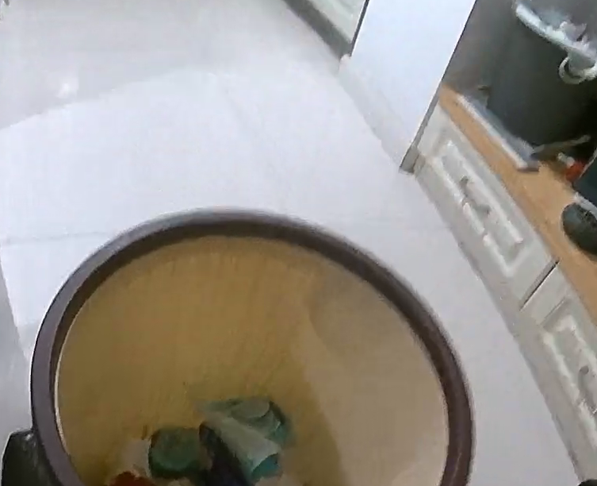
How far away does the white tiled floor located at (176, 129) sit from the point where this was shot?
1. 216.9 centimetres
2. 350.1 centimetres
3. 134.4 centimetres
3
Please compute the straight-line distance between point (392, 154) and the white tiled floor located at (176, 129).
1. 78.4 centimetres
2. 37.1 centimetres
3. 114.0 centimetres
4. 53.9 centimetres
4
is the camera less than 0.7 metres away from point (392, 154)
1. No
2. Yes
1
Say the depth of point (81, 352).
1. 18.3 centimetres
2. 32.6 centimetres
2
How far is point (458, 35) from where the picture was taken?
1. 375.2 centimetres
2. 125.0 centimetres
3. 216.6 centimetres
2
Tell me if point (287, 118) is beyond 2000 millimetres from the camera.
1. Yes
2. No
2
